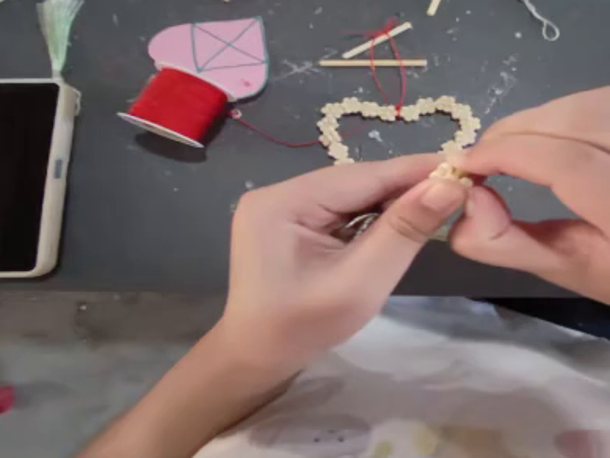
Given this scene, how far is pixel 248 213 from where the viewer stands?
165 millimetres

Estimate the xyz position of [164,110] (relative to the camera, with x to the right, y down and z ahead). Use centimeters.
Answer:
(-7.9, -9.2, 30.9)

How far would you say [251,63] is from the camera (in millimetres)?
338

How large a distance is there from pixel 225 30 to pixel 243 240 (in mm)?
258

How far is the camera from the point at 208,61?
34.4 cm

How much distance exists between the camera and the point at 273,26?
34.1cm

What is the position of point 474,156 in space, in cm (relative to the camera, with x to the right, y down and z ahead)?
(5.0, -2.8, 13.8)

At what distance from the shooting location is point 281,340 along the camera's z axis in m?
0.173

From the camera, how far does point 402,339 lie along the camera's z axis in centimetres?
30.8

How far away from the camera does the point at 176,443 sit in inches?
8.76

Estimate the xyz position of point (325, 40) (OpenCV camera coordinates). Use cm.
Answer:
(1.6, -17.0, 33.4)

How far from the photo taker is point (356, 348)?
284mm

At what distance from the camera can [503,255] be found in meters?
0.148
